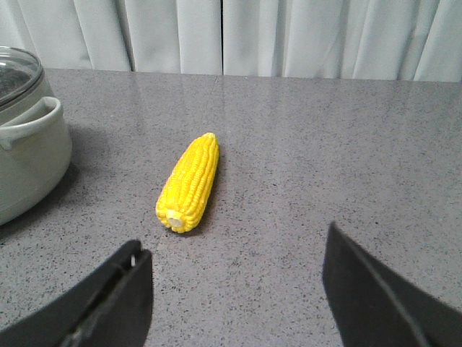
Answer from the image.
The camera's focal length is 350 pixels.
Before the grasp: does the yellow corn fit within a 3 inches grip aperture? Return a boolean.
True

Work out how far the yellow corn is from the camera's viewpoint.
It's about 14.4 inches away.

